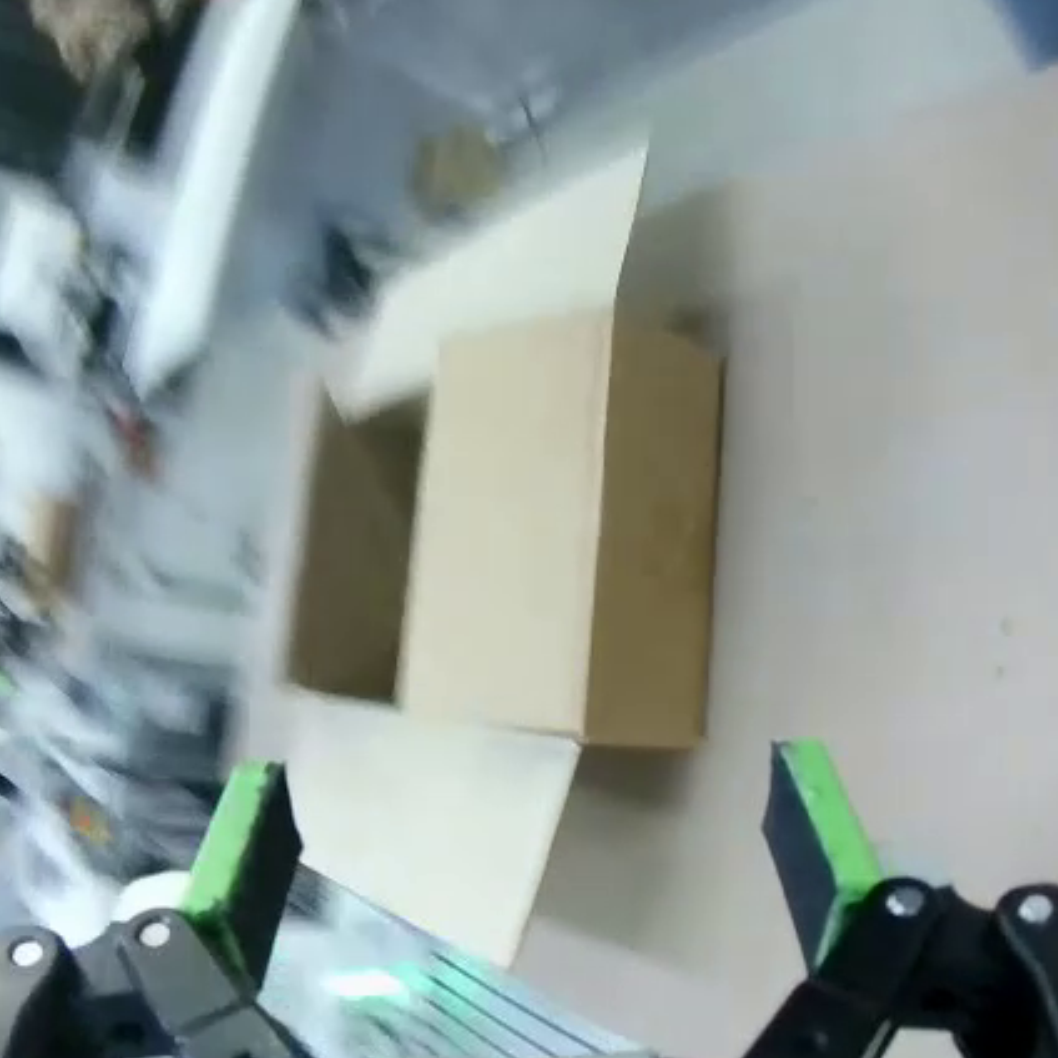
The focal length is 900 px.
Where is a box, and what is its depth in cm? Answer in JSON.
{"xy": [565, 540], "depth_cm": 49.2}
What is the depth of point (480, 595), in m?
0.517
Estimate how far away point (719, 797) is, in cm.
50.8
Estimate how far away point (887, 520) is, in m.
0.453
